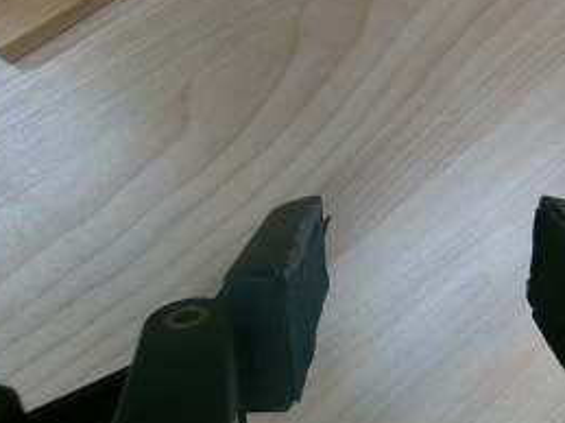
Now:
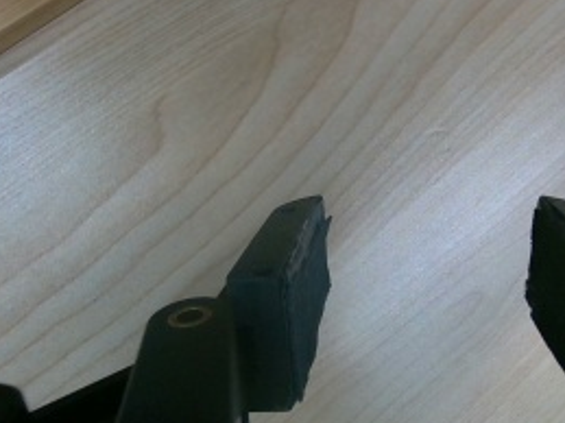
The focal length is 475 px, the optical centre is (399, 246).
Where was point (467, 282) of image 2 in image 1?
[475, 265]
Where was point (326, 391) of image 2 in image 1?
[336, 366]
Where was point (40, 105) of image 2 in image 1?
[79, 89]
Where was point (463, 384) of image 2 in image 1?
[470, 366]
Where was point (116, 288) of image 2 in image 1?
[141, 260]
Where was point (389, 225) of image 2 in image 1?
[399, 208]
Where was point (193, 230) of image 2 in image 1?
[213, 207]
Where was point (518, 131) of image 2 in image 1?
[523, 122]
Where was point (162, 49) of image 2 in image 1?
[191, 39]
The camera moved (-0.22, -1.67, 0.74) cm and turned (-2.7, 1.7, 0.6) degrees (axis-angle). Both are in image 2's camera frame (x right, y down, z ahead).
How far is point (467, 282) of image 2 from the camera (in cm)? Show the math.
Same point in image 1: (475, 265)
Lens distortion: small
With the camera's turn undone = (475, 265) rotated by (2.7, -1.7, -0.6) degrees = (461, 242)
Parallax in y = 242 - 282 = -40 px
Pixels from centre = 242 - 246 = -4 px
Depth = (focal length × move down - pixels from centre × move ahead) / parallax = (475 × (-1.67) - (-4) × 0.74) / (-40) = (-793.25 - (-2.96)) / (-40) = -790.29 / (-40) = 19.8 cm
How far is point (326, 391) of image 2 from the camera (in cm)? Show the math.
Same point in image 1: (336, 366)
Lens distortion: small
With the camera's turn undone = (336, 366) rotated by (2.7, -1.7, -0.6) degrees = (323, 344)
Parallax in y = 344 - 391 = -47 px
Pixels from centre = 344 - 246 = 98 px
Depth = (focal length × move down - pixels from centre × move ahead) / parallax = (475 × (-1.67) - 98 × 0.74) / (-47) = (-793.25 - 72.52) / (-47) = -865.77 / (-47) = 18.4 cm
